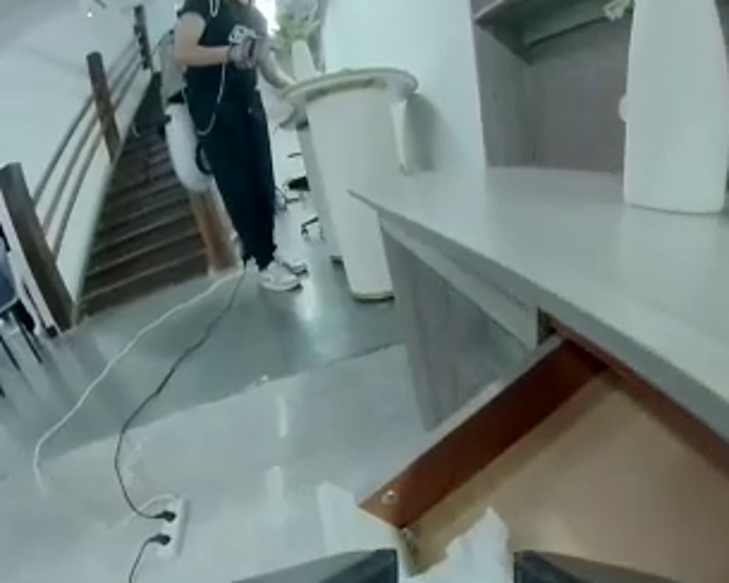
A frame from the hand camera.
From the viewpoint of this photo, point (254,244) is 1.829m away.
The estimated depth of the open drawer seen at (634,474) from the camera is 0.159m.
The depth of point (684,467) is 0.139m.
